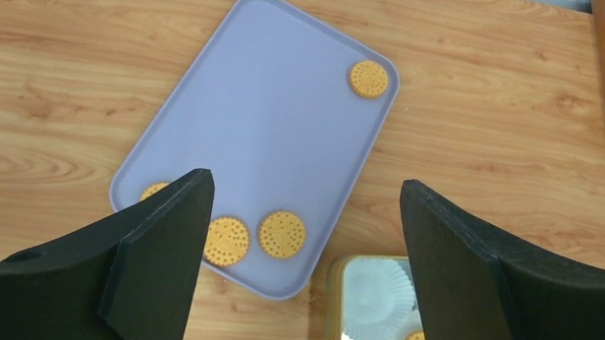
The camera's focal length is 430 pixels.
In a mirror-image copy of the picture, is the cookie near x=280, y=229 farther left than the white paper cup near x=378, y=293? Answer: No.
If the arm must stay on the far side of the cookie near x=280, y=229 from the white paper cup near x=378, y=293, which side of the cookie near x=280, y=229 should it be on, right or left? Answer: Left.
